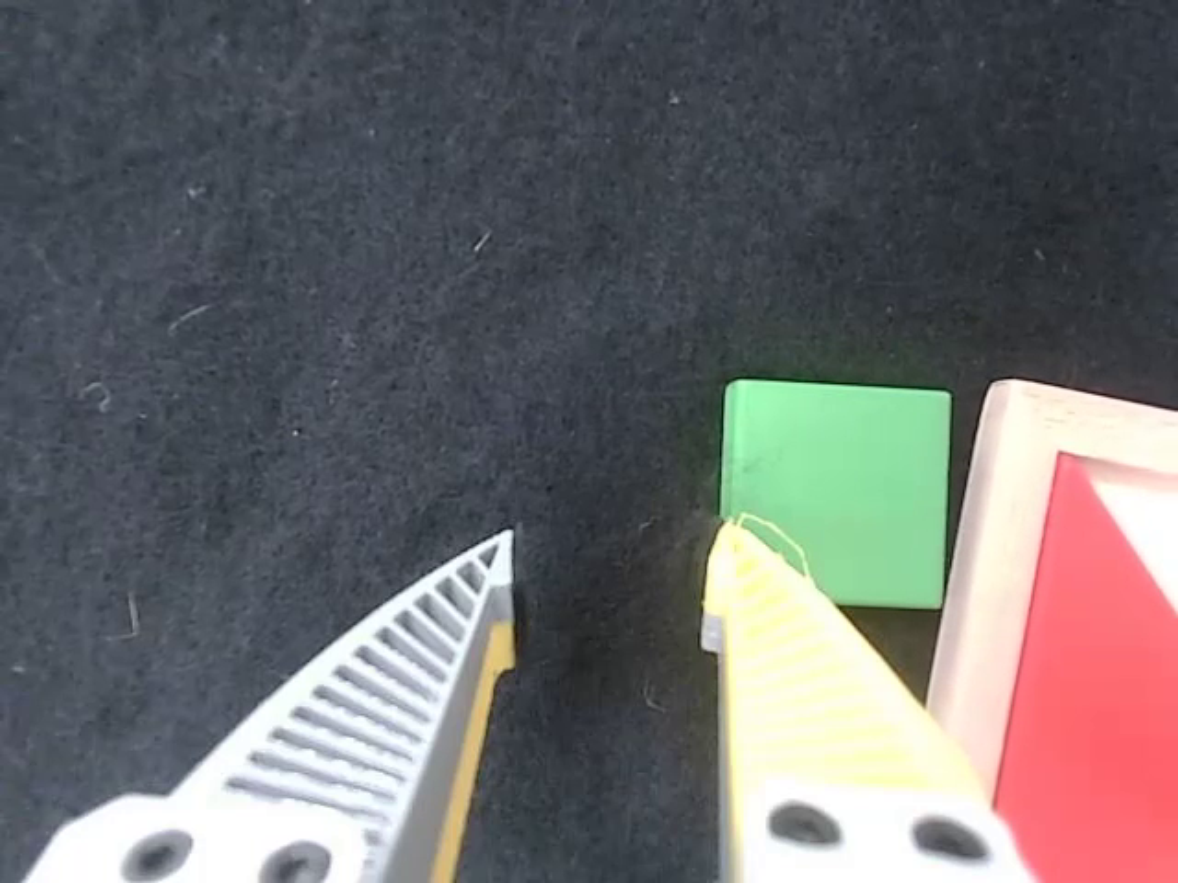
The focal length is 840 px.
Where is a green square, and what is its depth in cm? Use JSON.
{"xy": [836, 486], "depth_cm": 13.2}
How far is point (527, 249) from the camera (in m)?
0.14
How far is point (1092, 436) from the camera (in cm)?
13.5
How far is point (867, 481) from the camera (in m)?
0.13
